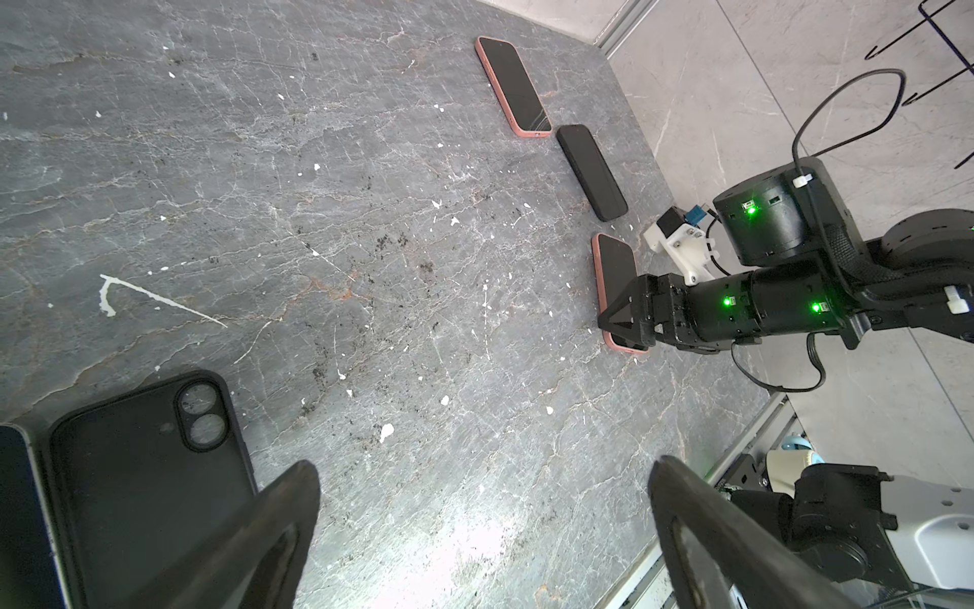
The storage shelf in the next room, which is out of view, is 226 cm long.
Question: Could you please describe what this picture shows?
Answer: A black robot arm with green lights reaches over a grey marble-patterned surface holding several phones or phone-like objects and a black phone case, with dark gripper fingers blurred at the bottom edge.

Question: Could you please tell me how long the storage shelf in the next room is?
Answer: The storage shelf is 226 cm long.

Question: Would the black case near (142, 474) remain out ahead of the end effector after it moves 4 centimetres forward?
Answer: Yes.

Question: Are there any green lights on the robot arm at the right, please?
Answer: Yes, there are.

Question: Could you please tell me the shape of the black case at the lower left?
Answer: Rectangular with rounded corners

